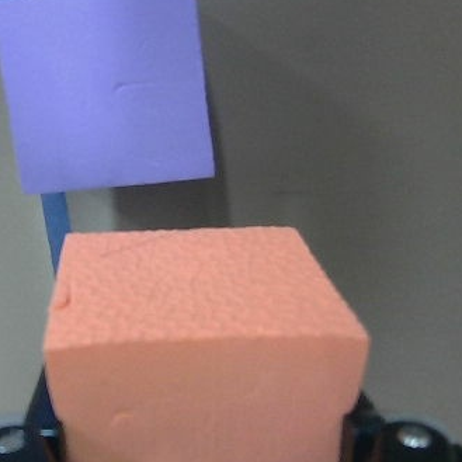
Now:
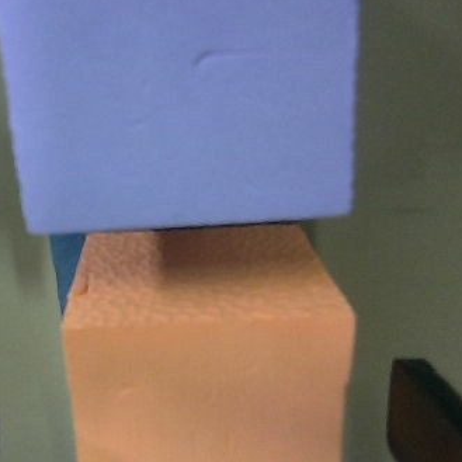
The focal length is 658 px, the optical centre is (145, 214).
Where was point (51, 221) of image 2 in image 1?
[35, 186]
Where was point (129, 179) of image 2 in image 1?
[80, 158]
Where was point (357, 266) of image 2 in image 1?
hidden
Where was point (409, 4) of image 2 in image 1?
[279, 54]
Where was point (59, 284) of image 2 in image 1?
[53, 255]
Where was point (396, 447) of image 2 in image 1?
on the gripper
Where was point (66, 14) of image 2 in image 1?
[40, 66]
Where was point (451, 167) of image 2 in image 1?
[321, 163]
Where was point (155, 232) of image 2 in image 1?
[113, 209]
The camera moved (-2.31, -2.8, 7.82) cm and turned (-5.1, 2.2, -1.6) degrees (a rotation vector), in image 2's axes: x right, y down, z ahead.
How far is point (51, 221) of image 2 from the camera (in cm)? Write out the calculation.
In image 1: (35, 186)
Lens distortion: small
Corrected for the turn = (35, 186) rotated by (5.1, -2.2, 1.6) degrees = (10, 123)
Disparity in y = 123 - 221 = -98 px
Pixels from centre = 123 - 214 = -91 px
Depth = (focal length * move down - pixels from centre * move ahead) / disparity = (658 * (-2.8) - (-91) * 7.82) / (-98) = (-1842.4 - (-711.62)) / (-98) = -1130.78 / (-98) = 11.5 cm
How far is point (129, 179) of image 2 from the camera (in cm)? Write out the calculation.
In image 1: (80, 158)
Lens distortion: small
Corrected for the turn = (80, 158) rotated by (5.1, -2.2, 1.6) degrees = (56, 96)
Disparity in y = 96 - 179 = -83 px
Pixels from centre = 96 - 214 = -118 px
Depth = (focal length * move down - pixels from centre * move ahead) / disparity = (658 * (-2.8) - (-118) * 7.82) / (-83) = (-1842.4 - (-922.76)) / (-83) = -919.64 / (-83) = 11.1 cm
